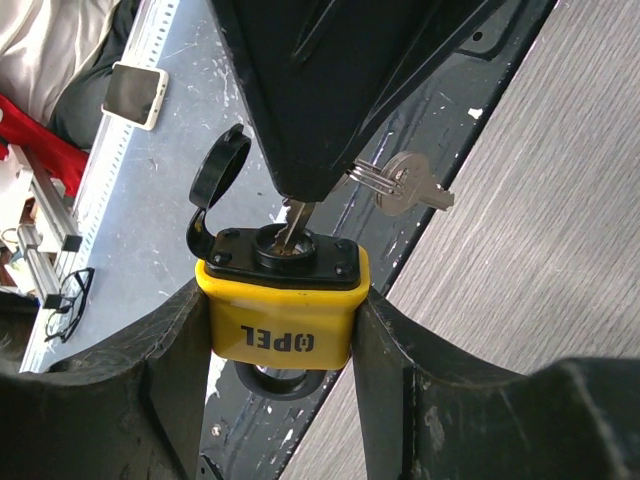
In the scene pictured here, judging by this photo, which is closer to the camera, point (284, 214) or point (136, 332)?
point (136, 332)

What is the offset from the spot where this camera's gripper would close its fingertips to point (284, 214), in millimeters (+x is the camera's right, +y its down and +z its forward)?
(-20, -40, 238)

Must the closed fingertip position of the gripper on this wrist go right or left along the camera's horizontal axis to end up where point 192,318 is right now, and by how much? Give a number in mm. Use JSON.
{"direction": "left", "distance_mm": 19}

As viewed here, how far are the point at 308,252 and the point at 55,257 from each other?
77.9cm

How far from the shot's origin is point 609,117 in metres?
0.242

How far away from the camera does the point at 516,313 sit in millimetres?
260

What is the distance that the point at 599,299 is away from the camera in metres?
0.235

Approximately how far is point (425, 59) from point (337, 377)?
0.288 metres

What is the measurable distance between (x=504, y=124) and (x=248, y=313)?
0.227 m

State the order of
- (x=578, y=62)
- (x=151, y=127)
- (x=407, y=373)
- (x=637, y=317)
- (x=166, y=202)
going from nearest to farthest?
(x=407, y=373) → (x=637, y=317) → (x=578, y=62) → (x=166, y=202) → (x=151, y=127)

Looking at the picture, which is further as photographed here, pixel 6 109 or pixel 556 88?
pixel 6 109

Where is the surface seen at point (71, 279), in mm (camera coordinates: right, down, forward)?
(-392, 62, 654)

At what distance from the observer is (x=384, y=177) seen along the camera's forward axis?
0.113 metres

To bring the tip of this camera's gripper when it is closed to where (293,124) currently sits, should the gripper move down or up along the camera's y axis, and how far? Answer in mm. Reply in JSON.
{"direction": "up", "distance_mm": 40}

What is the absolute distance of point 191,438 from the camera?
0.344 ft

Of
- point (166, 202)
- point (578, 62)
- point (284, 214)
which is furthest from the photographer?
point (166, 202)

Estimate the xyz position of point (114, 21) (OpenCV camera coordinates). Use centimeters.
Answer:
(-40.2, -42.7, 81.5)

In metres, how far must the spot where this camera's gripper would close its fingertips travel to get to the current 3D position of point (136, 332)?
0.062

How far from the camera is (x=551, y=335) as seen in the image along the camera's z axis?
0.809 feet

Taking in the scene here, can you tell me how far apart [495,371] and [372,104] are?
0.182 feet

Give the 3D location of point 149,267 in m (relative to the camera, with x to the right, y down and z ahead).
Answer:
(-0.213, 0.034, 0.526)

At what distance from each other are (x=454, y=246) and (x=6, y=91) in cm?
93.0

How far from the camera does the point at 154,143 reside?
55.3 centimetres

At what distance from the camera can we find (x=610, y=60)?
245 mm

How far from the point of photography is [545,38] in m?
0.268

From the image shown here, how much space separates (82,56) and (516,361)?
896 mm

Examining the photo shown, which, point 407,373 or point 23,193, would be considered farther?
point 23,193
